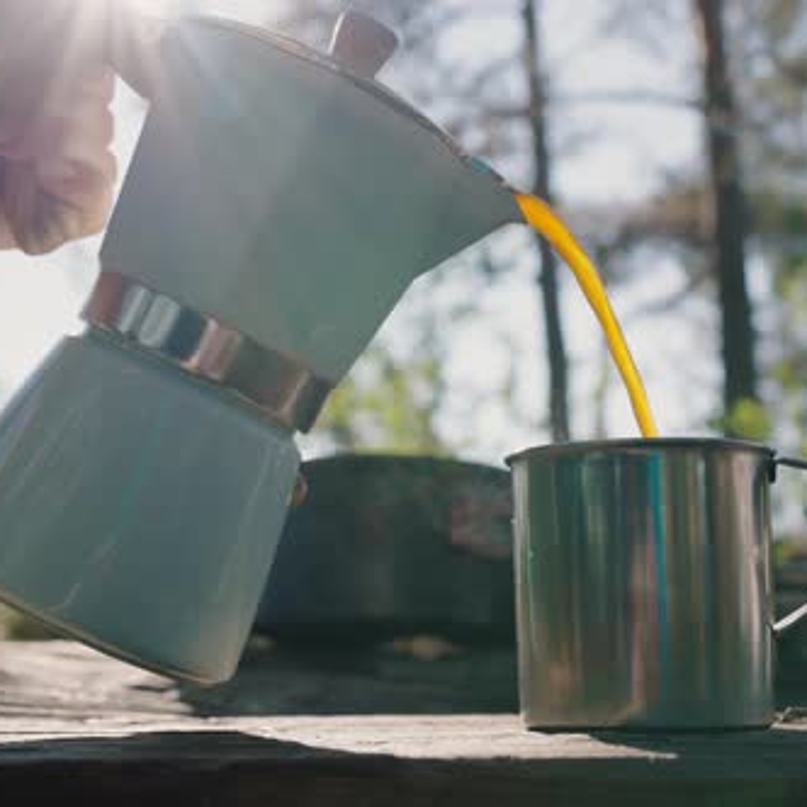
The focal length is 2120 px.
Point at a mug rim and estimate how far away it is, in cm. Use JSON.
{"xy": [635, 448], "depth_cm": 62.0}
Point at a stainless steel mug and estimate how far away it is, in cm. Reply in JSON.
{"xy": [652, 582], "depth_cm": 61.4}
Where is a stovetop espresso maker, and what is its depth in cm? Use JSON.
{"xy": [210, 343], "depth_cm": 60.9}
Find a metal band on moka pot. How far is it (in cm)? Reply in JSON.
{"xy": [207, 348], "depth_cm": 60.9}
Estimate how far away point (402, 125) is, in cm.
62.0
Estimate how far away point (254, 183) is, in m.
0.61
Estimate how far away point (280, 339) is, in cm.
61.3
